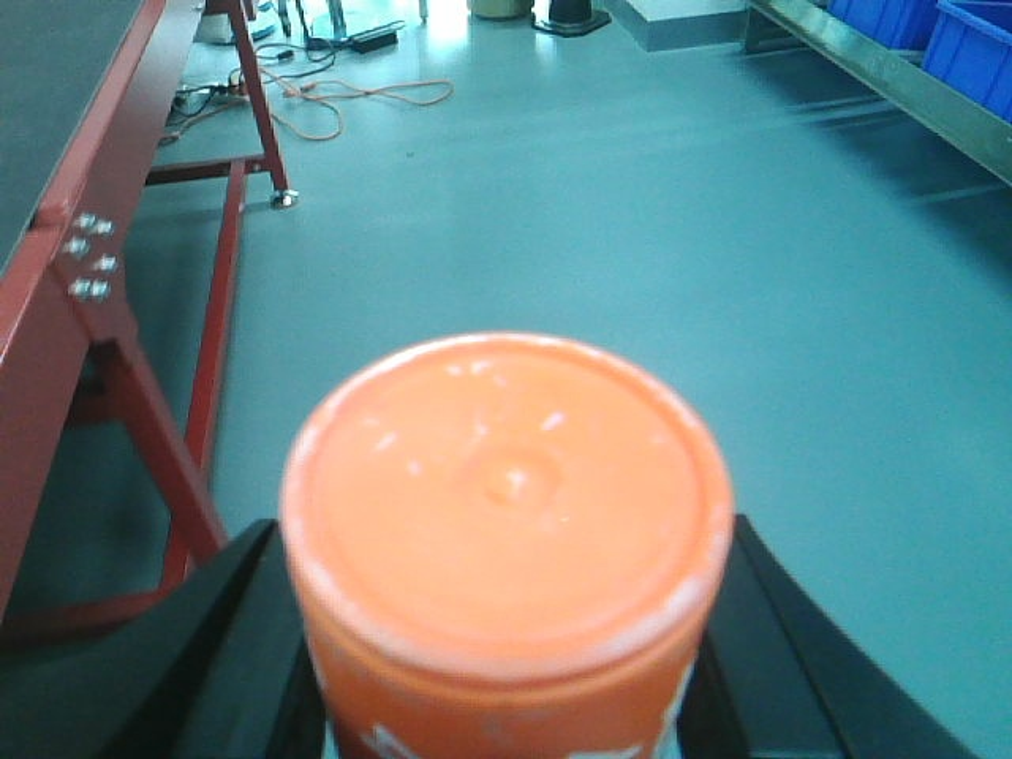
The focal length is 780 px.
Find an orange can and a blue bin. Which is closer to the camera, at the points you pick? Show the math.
Orange can: pixel (508, 502), depth ≈ 8.9 cm
Blue bin: pixel (968, 56), depth ≈ 170.1 cm
Depths: 8.9 < 170.1
Closer: orange can
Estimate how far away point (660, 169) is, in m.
2.203
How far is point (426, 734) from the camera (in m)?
0.081
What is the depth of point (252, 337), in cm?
173.6
